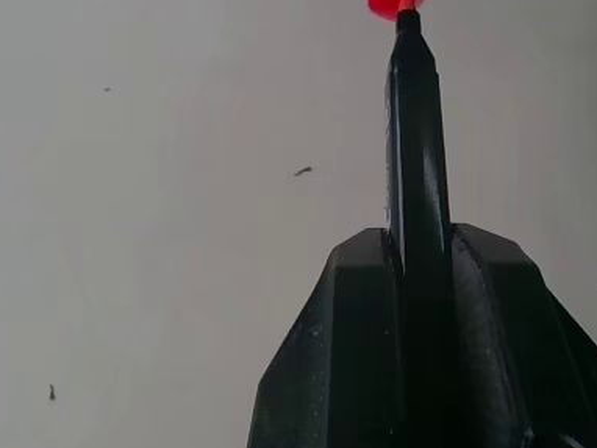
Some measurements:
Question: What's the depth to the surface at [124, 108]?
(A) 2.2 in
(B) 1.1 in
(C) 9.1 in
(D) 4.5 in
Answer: (C) 9.1 in

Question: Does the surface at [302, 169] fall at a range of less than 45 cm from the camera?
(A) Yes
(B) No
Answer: (A) Yes

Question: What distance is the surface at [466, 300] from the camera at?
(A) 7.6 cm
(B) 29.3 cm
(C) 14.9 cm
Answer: (A) 7.6 cm

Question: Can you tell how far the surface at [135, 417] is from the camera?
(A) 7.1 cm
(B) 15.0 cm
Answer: (B) 15.0 cm

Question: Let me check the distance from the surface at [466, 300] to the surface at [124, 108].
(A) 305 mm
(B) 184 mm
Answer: (B) 184 mm

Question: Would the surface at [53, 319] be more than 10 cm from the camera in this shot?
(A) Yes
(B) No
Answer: (A) Yes

